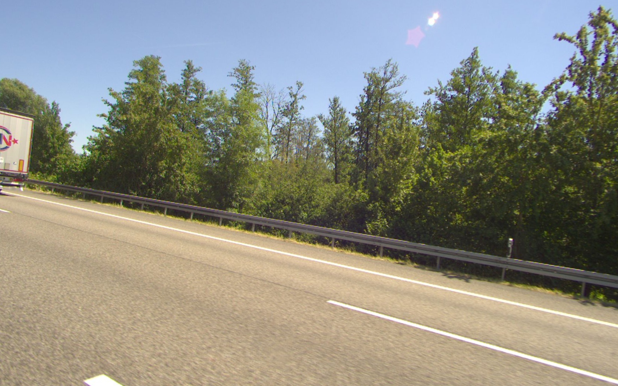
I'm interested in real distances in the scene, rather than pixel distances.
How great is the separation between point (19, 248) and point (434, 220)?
1449 cm

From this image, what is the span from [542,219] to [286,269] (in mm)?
9951

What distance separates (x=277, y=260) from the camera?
31.1 ft

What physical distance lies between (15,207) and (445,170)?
16.7 metres

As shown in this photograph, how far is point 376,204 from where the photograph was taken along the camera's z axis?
16.0 m

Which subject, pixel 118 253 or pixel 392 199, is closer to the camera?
pixel 118 253

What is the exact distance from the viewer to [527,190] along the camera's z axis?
1212 cm

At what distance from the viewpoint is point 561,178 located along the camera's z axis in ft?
49.0

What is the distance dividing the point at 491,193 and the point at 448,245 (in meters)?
2.75

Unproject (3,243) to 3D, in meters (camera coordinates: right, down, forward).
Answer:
(-5.93, 0.95, 7.17)

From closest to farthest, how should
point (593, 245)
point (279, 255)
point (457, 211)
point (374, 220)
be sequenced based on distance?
1. point (279, 255)
2. point (593, 245)
3. point (457, 211)
4. point (374, 220)

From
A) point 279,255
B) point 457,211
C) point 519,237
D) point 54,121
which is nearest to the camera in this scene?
point 279,255

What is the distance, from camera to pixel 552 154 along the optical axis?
12.1m

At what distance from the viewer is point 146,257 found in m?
7.69

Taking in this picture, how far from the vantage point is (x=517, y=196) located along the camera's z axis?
12.4 meters

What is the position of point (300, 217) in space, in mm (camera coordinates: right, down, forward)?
(-417, 1182, 18609)

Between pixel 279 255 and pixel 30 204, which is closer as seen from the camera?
pixel 279 255

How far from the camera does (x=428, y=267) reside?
41.9ft

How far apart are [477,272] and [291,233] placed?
9.02 meters

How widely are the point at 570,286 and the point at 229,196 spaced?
55.2 feet

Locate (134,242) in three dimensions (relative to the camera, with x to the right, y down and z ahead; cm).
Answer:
(-441, 122, 935)

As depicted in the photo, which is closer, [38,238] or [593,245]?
[38,238]

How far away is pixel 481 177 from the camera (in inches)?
544
